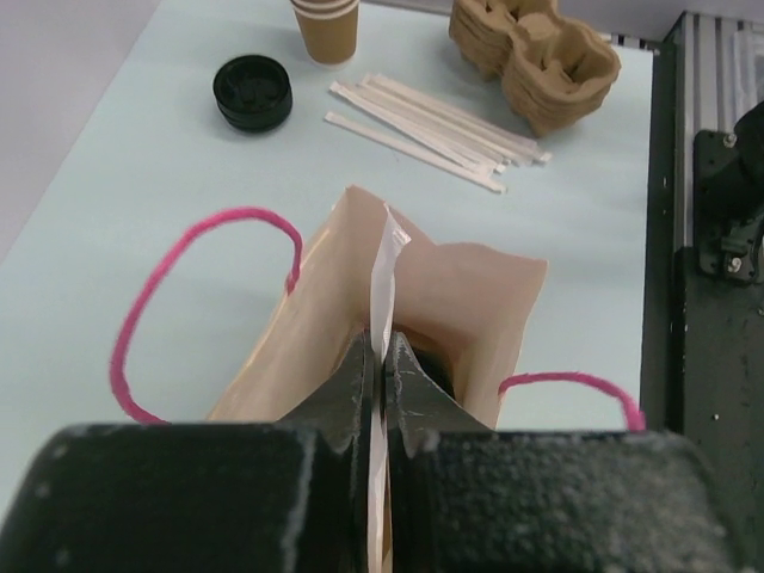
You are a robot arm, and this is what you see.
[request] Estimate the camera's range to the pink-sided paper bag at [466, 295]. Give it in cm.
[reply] roughly 28.9 centimetres
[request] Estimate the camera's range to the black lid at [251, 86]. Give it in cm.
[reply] roughly 57.5 centimetres
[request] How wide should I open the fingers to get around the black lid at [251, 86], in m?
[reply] roughly 0.086 metres
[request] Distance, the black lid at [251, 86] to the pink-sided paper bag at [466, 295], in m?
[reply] roughly 0.437 metres
